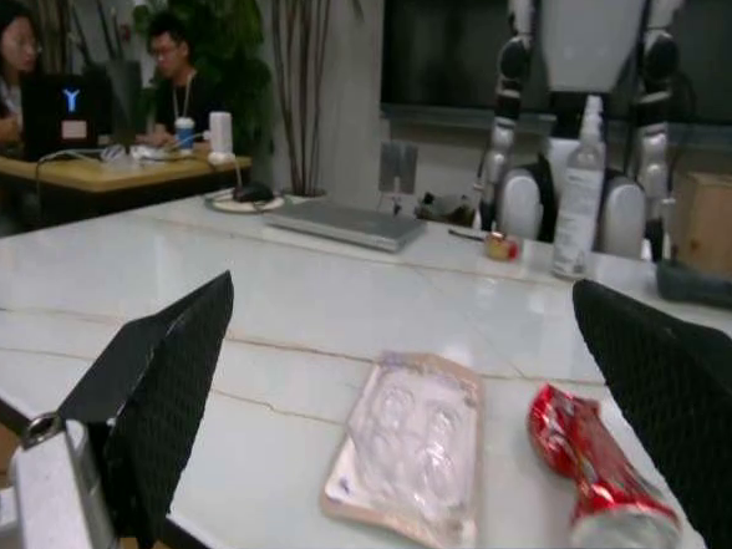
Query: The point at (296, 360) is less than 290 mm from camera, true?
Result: no
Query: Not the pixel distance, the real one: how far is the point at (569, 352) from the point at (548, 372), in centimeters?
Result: 5.6 cm
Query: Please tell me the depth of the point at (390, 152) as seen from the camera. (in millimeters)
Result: 2160 mm
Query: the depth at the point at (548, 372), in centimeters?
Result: 43.4 cm
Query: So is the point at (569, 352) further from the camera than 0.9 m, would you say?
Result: no
